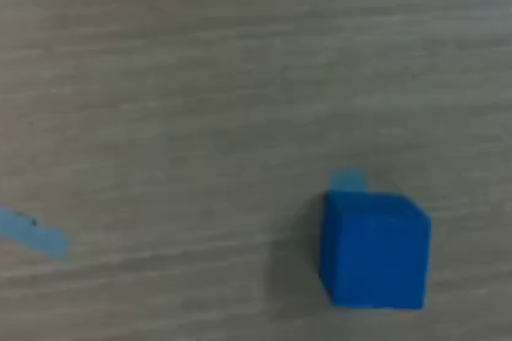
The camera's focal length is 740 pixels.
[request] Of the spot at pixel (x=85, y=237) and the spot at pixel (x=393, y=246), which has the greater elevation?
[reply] The spot at pixel (x=393, y=246).
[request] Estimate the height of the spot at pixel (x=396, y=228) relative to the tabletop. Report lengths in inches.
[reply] 1.1 inches.
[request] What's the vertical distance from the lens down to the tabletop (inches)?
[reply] 8.4 inches.
